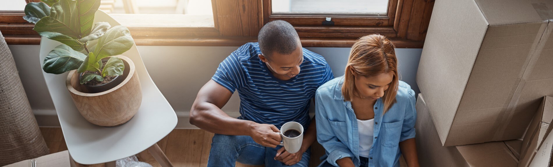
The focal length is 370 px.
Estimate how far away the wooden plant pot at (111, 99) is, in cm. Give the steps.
Opposite edges: (72, 101), (139, 78)
True size ~ 23.1 cm
Apparent size = sqrt((139 - 72)**2 + (101 - 78)**2) = 71 px
Depth = focal length * true size / apparent size = 370 * 23.1 / 71 = 120.4 cm
